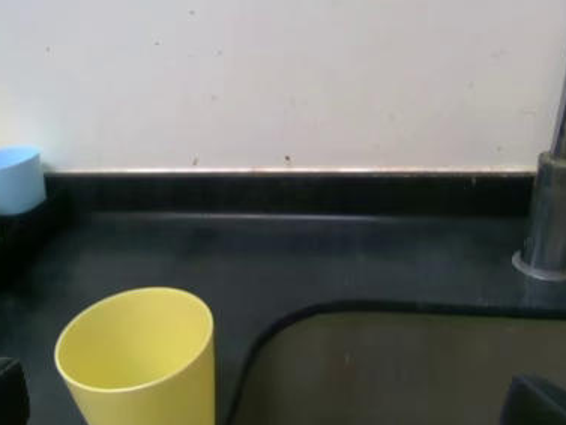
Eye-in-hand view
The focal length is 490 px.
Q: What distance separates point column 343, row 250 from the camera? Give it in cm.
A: The depth is 44.7 cm.
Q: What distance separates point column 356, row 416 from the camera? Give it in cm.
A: The depth is 29.2 cm.
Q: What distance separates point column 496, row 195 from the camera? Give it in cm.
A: The depth is 47.4 cm.
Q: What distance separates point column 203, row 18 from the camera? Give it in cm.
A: The depth is 47.7 cm.
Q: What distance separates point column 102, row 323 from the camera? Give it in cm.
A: The depth is 25.5 cm.
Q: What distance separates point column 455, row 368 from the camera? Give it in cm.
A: The depth is 32.1 cm.
